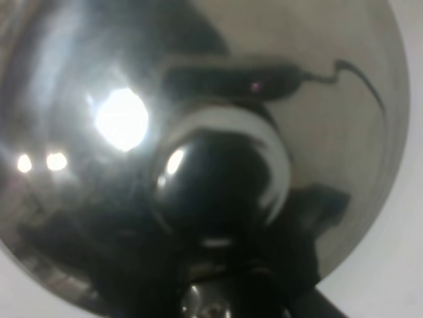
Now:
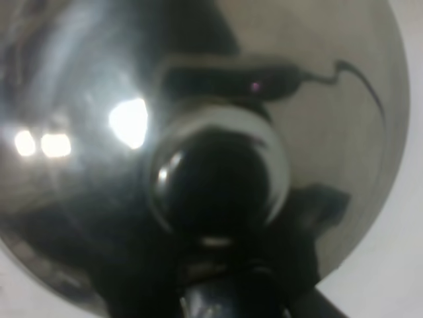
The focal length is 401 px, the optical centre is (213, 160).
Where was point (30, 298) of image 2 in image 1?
[6, 294]
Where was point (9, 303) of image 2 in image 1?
out of view
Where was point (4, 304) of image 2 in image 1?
out of view
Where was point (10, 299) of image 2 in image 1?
out of view
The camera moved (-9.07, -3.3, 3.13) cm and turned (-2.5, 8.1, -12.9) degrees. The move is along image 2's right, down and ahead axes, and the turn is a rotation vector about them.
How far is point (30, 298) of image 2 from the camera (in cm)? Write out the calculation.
In image 1: (6, 294)
Lens distortion: small
With the camera's turn undone = (6, 294) rotated by (2.5, -8.1, 12.9) degrees = (-94, 227)
Disparity in x = -94 - 30 = -124 px
Pixels from centre = -94 - 213 = -307 px
Depth = (focal length · move right - pixels from centre · move ahead) / disparity = (401 · (-9.07) - (-307) · 3.13) / (-124) = (-3637.07 - (-960.91)) / (-124) = -2676.16 / (-124) = 21.6 cm
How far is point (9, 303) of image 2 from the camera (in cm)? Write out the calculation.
In image 1: out of view, so can't triangulate
Depth by eye ≈ 21.2 cm
